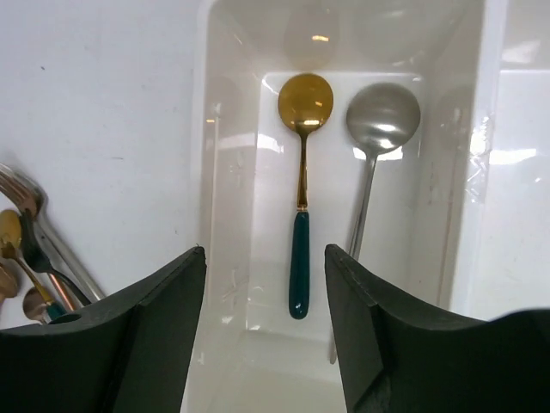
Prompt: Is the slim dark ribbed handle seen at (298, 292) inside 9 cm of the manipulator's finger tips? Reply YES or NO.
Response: NO

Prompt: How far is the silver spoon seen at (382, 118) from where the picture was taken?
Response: 23.2 cm

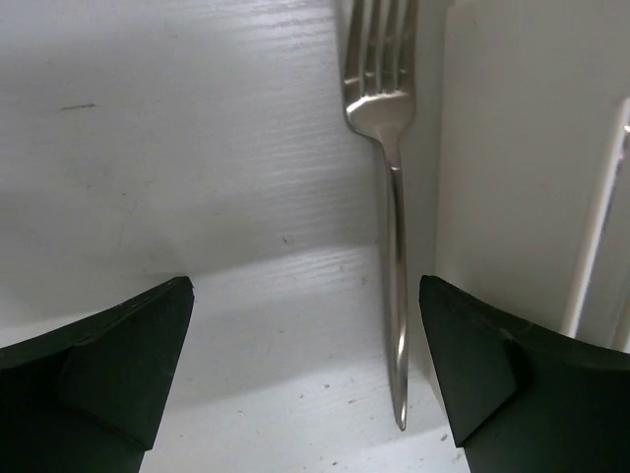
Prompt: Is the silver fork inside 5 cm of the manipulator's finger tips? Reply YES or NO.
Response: NO

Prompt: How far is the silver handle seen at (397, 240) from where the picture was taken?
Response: 16.3 cm

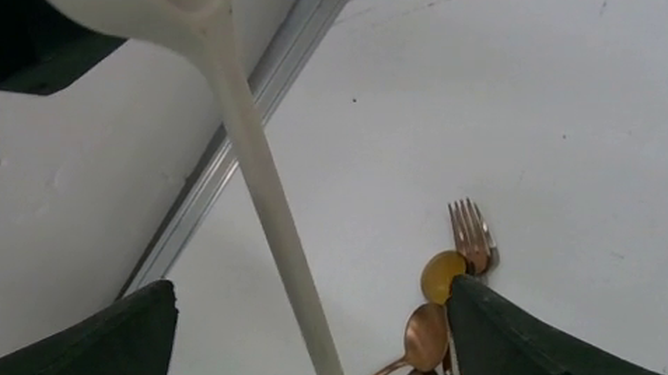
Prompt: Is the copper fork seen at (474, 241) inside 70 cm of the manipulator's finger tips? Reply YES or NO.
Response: YES

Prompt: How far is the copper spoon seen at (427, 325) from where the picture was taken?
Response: 41.1 cm

